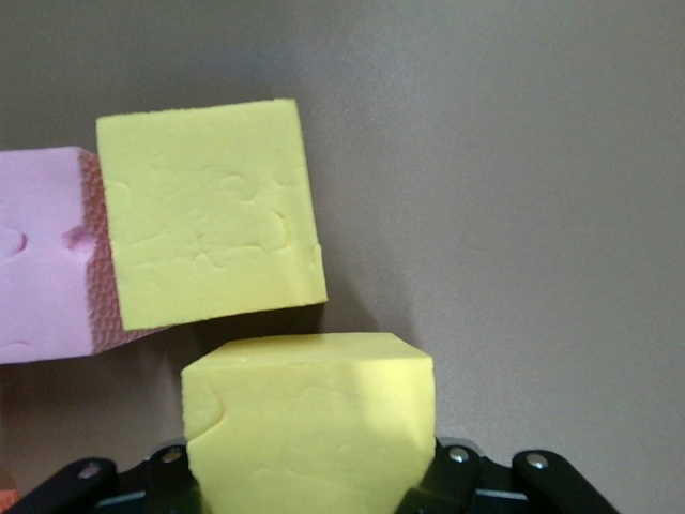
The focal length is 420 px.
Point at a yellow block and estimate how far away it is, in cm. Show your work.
Position in the image: (305, 423)
Edge pixels: (184, 423), (434, 423)
Span in the image = 434 − 184 = 250 px
Actual span ≈ 6.2 cm
Distance = focal length × actual span ÷ span in the image = 420 × 6.2 ÷ 250 = 10.4 cm
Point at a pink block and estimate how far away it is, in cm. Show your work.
Position in the image: (58, 286)
Edge pixels: (62, 147), (76, 356)
Span in the image = √((76 − 62)² + (356 − 147)²) = 209 px
Actual span ≈ 5.9 cm
Distance = focal length × actual span ÷ span in the image = 420 × 5.9 ÷ 209 = 11.9 cm
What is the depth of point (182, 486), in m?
0.096
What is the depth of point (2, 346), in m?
0.113
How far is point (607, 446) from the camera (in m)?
0.181
